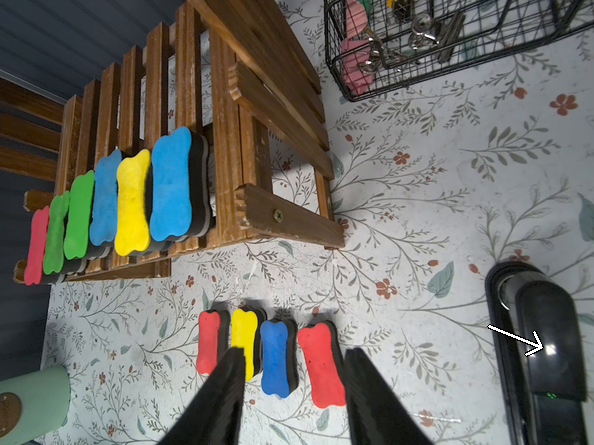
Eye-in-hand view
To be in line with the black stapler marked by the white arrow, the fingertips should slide 15 cm right.
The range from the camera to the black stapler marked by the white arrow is 15 cm.
